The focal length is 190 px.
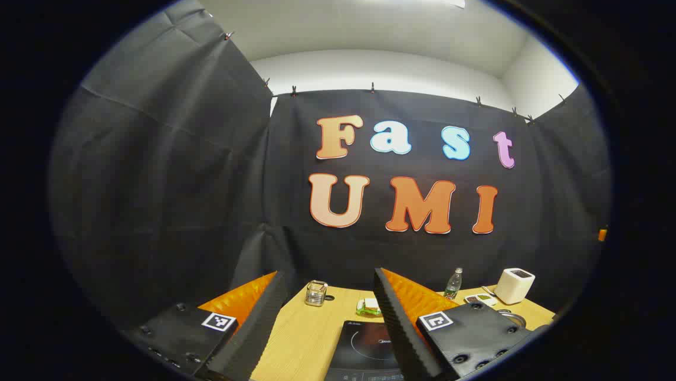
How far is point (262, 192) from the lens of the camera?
102.0 centimetres

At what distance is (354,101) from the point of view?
3.381 ft

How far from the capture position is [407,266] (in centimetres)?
89.6

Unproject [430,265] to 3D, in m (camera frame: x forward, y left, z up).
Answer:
(0.874, -0.515, -0.464)

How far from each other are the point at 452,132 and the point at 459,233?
0.665 meters

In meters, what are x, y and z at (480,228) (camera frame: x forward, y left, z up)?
(0.840, -0.825, -0.249)

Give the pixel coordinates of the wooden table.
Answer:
[309,342]

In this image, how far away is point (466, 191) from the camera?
0.885 m

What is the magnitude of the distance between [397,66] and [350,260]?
168.5 cm

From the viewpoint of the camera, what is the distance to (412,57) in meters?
1.194

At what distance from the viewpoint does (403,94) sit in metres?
0.999

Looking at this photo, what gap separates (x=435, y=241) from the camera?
0.888 metres

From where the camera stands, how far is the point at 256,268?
871 mm

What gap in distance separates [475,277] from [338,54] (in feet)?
7.279

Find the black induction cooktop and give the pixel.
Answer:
(366, 348)

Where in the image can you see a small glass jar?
[316, 293]

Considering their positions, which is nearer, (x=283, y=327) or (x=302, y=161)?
(x=283, y=327)

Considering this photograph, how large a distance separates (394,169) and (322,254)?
2.095ft

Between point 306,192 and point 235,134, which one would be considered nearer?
point 235,134

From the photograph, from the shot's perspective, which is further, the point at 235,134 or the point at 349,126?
the point at 349,126
